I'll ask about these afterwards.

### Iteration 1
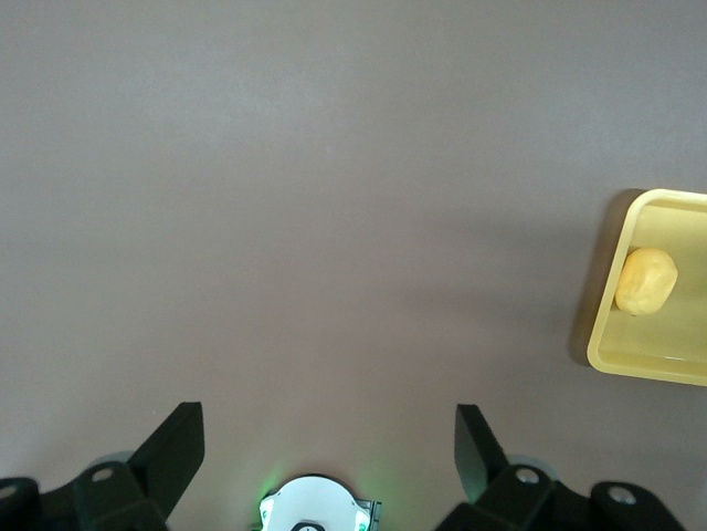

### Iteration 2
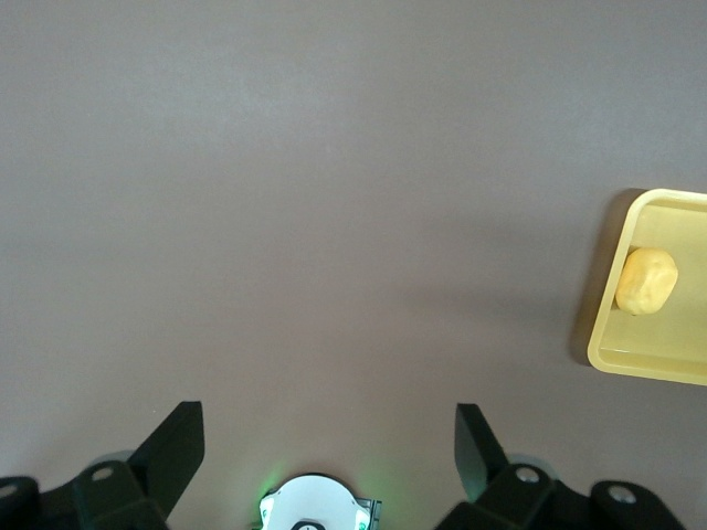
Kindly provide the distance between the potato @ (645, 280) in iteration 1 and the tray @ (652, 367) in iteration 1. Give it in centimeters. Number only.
14.9

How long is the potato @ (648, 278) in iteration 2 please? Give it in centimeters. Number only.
8.8

